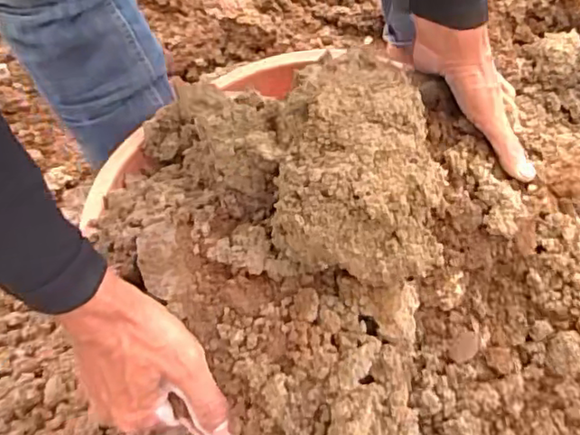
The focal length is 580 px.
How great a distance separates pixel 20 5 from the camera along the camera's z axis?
524mm

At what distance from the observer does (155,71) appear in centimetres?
61.1

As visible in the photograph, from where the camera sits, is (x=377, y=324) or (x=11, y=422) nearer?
(x=377, y=324)

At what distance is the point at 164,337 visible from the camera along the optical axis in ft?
1.363

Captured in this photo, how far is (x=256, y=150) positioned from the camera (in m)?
0.431

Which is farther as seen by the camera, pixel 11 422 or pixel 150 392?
pixel 11 422

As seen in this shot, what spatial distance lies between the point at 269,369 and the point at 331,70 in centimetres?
23.3

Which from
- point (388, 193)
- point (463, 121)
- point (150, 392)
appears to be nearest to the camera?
point (388, 193)

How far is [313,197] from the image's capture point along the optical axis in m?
0.395

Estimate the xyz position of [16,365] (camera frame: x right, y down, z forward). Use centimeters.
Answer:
(-28.1, 15.4, 69.2)

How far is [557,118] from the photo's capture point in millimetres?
755

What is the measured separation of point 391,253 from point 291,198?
0.079m

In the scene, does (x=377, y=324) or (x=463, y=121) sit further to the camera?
(x=463, y=121)

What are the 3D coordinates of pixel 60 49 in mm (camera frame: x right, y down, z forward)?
(-197, -151, 549)

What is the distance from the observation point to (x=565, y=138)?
74.2 cm

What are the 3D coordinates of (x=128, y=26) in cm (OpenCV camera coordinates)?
(-14.7, -18.2, 57.2)

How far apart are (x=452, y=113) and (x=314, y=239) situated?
0.653 ft

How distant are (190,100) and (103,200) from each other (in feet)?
0.380

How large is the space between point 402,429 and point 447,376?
66 millimetres

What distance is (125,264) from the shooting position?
0.466m

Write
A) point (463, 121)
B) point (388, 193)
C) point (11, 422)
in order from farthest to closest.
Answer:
point (11, 422), point (463, 121), point (388, 193)

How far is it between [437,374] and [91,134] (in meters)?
0.409

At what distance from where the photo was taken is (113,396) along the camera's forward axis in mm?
420
